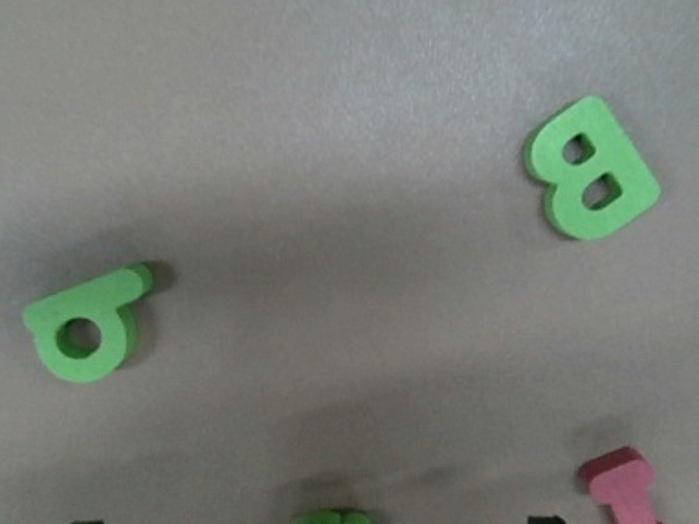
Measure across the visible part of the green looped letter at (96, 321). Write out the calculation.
Physical span ≈ 2.2 cm
Edges: (82, 285), (115, 369)
Apparent span = √((115 − 82)² + (369 − 285)²) = 90 px
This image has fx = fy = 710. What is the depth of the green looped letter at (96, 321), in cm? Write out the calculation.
Distance from the camera = focal length × physical span / apparent span = 710 × 2.2 / 90 = 17.4 cm
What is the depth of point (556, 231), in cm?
17.9
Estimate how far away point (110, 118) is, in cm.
17.5
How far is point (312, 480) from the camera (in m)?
0.190
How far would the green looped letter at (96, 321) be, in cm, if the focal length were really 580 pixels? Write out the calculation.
Distance from the camera = focal length × physical span / apparent span = 580 × 2.2 / 90 = 14.2 cm
